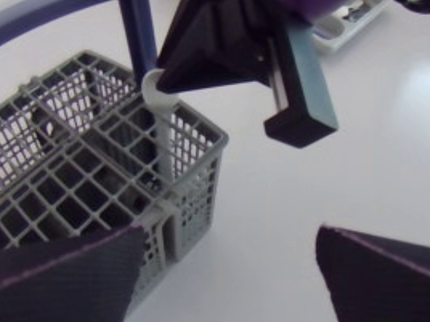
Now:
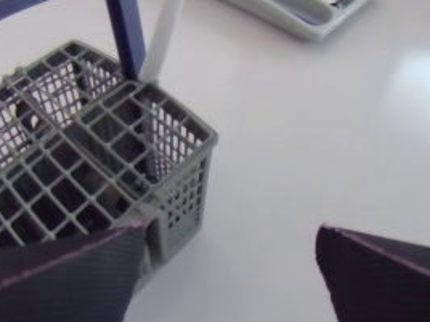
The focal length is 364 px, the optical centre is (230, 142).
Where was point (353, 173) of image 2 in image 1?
[361, 183]
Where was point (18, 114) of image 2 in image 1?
[35, 121]
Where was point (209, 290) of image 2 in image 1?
[217, 294]
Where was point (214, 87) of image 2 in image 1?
[226, 98]
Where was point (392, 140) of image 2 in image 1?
[399, 150]
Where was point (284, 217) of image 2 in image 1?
[292, 224]
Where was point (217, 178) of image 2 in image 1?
[228, 186]
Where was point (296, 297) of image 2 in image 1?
[302, 302]
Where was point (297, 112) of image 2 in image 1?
hidden
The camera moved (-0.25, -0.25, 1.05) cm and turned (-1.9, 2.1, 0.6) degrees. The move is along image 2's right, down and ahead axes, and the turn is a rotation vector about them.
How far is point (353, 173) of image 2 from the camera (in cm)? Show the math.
Match in image 1: (361, 183)
Lens distortion: too large to triangulate
Depth by eye ≈ 35.9 cm
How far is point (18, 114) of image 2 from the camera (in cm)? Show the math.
Match in image 1: (35, 121)
Lens distortion: too large to triangulate
Depth by eye ≈ 21.4 cm
